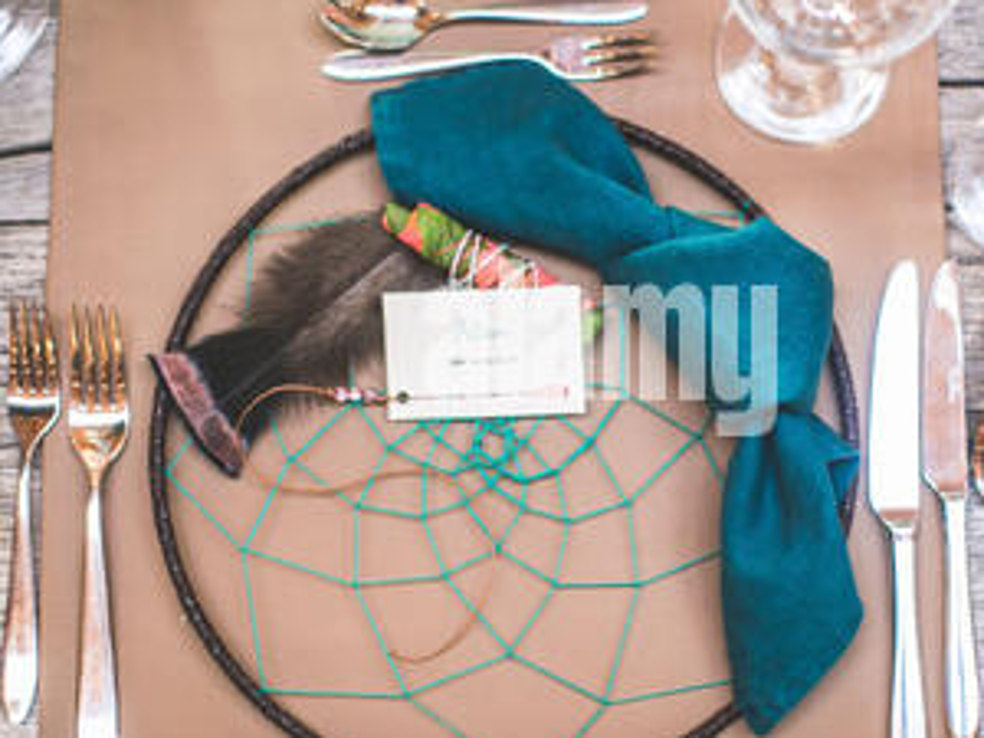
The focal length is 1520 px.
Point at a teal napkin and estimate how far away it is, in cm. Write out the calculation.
Location: (641, 241)
Endpoints: (483, 70), (857, 621)
Apparent span = √((857 − 483)² + (621 − 70)²) = 666 px
Physical span ≈ 27.9 cm
Distance from the camera = focal length × physical span ÷ apparent span = 1520 × 27.9 ÷ 666 = 63.7 cm
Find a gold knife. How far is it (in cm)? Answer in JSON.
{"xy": [949, 493], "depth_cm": 64.5}
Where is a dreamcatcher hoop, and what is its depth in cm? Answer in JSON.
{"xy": [221, 644], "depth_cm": 63.5}
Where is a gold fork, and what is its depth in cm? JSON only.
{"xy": [96, 460], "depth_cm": 64.7}
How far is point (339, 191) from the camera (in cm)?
66.6
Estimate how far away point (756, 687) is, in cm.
62.7
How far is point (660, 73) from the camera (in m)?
0.67
